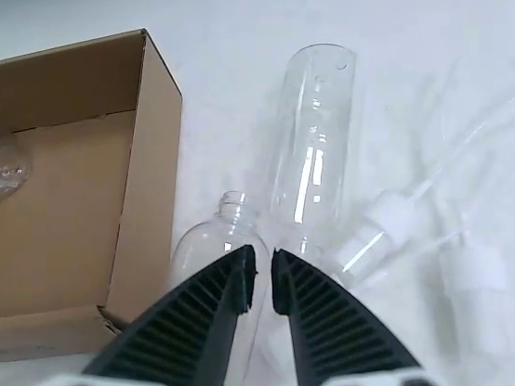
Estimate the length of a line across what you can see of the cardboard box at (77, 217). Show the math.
Actual size: about 16.4 cm
Edges: (77, 44), (77, 352)
Size in the image = 352 - 44 = 308 px
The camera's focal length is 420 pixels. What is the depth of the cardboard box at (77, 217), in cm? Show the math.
Depth = focal length * actual size / size in the image = 420 * 16.4 / 308 = 22.4 cm
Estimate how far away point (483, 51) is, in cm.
25.9
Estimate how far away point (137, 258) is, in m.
0.184
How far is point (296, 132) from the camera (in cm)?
24.7
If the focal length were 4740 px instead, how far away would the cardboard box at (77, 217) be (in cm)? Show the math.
Depth = focal length * actual size / size in the image = 4740 * 16.4 / 308 = 252.4 cm
